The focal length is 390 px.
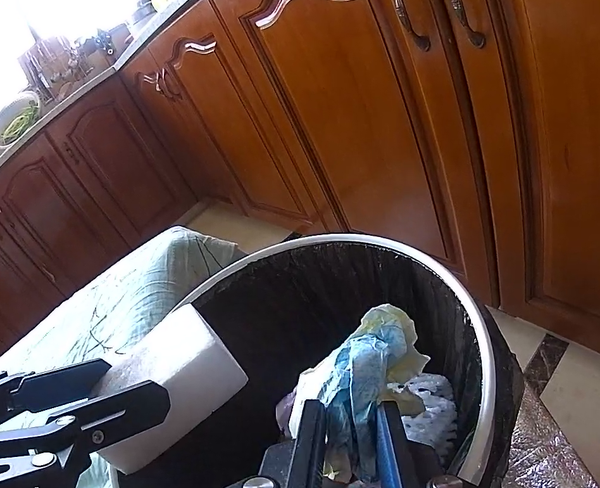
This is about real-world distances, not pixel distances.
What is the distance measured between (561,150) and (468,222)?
217mm

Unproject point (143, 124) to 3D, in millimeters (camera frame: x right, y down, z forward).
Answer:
(-643, -507, 1469)

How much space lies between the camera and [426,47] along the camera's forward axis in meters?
0.415

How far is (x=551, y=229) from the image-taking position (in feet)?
1.486

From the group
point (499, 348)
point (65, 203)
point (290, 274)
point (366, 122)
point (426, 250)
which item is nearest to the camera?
point (499, 348)

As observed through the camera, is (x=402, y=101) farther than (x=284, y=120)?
No

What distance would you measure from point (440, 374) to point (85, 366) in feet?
0.650

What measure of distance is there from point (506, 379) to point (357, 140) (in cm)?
57.6

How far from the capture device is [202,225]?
5.058 feet

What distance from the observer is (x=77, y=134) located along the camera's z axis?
1.316m

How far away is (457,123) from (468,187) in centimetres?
10.6

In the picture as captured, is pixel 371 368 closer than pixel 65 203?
Yes

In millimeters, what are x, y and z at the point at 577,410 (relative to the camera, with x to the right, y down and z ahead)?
(445, 253, 466)

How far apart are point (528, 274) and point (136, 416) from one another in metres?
0.588

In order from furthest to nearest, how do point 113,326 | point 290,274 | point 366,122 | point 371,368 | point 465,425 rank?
point 366,122
point 113,326
point 290,274
point 465,425
point 371,368

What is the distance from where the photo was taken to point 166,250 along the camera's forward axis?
15.71 inches

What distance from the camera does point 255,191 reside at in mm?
1160

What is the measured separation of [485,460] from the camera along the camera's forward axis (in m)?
0.107

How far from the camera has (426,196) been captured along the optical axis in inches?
24.20

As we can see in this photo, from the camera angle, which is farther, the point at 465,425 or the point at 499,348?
the point at 465,425

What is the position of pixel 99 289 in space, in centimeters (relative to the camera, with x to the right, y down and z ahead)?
(-23.7, 4.5, 41.4)

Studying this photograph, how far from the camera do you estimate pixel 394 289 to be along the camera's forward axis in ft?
0.721

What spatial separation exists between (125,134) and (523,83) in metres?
1.461
